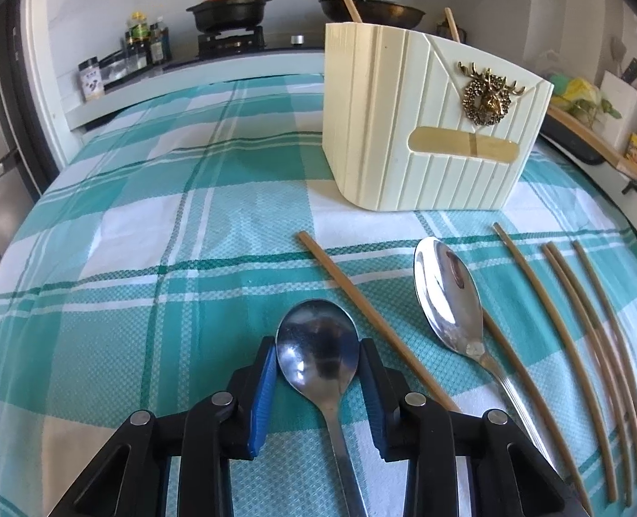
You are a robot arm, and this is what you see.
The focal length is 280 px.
Prompt: For this photo, is the point at (x=317, y=424) or the point at (x=191, y=252) closer to the camera?
Response: The point at (x=317, y=424).

Prompt: How far does the camera sit from the tabletop at (x=139, y=249)? Report lengths in cm.
Response: Approx. 16.3 cm.

Prompt: Now find how far the single cream utensil holder at (x=391, y=127) is from the tabletop at (x=139, y=249). Report lengths in cm.
Response: Approx. 17.9 cm.

Prompt: What is the distance between the point at (x=207, y=252) and the point at (x=317, y=424), measured point to point? Report lengths in cm.
Response: Approx. 11.6 cm.

Prompt: Which has the larger distance to the camera, the point at (x=112, y=188) or the point at (x=390, y=112)?
Response: The point at (x=112, y=188).

Prompt: Quick one: depth of the single cream utensil holder at (x=391, y=127)? Report lengths in cm.
Response: Approx. 14.4 cm.

Prompt: Looking at this photo, what's the depth of the point at (x=207, y=252)? Report lengths in cm.
Response: Approx. 16.1 cm.

Prompt: Compute the norm of the vector from the point at (x=112, y=188) to the point at (x=146, y=307). Report lengths in cm.
Response: Approx. 17.4 cm.

